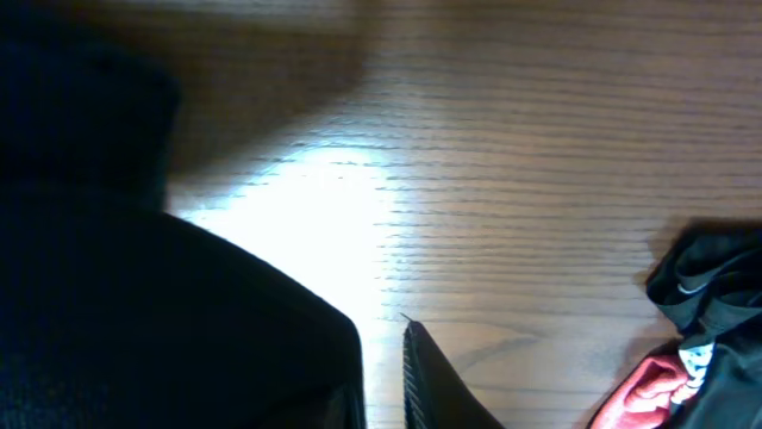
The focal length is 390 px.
Query: State whether the black garment @ [705, 284] appears left or right of the gripper.
Result: Pretty sure it's right.
Query: Determine the axial distance between the fingertips and the black garment @ [705, 284]. [mm]
Result: Still 70 millimeters.
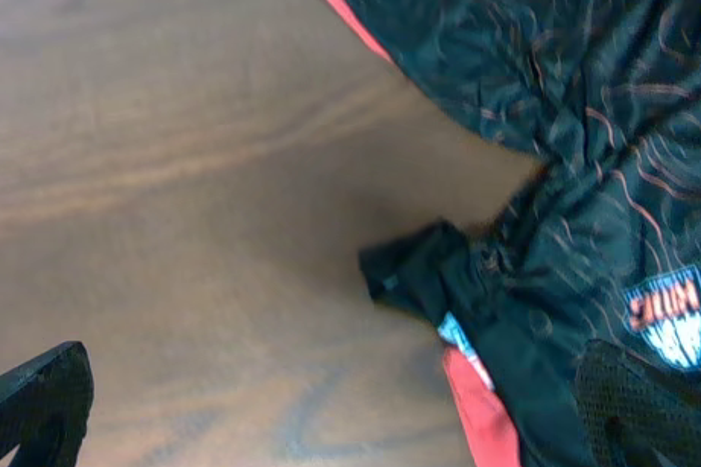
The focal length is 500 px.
Query: State whether the black garment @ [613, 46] appears left or right of the gripper.
Result: Pretty sure it's right.
Query: Determine the axial distance between the fingertips and the black garment. [mm]
Result: Still 361 millimeters.
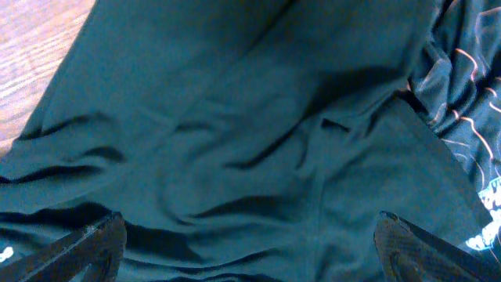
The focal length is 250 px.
Query: State whether the garment @ [227, 125] appears left or right of the gripper.
Result: Pretty sure it's left.
Query: Determine the axial distance between the fingertips and the garment @ [227, 125]. [mm]
Result: Still 169 millimeters.
